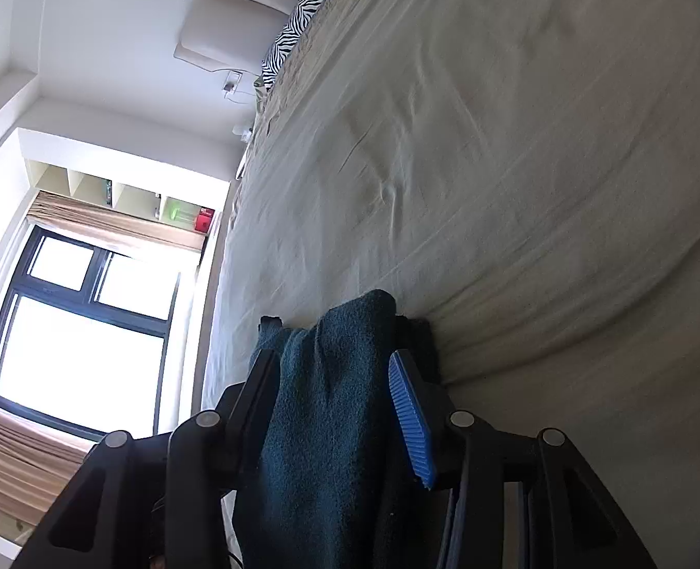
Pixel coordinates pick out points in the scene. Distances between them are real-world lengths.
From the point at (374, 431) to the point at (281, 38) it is 2.034 meters.
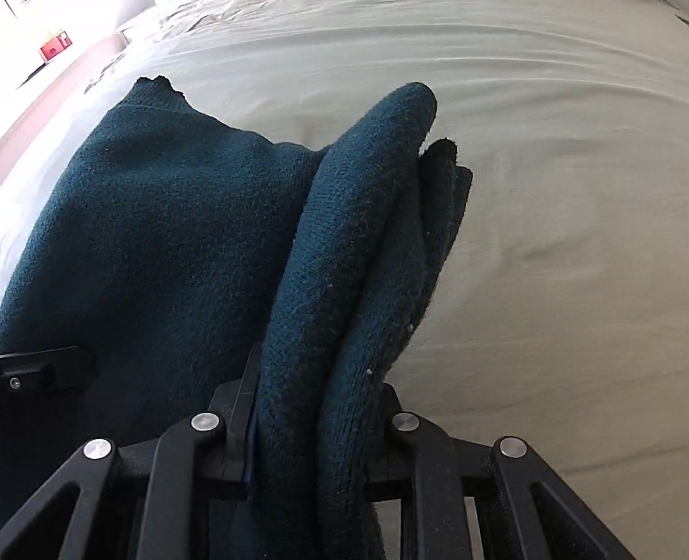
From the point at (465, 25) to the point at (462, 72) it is 0.176 meters.
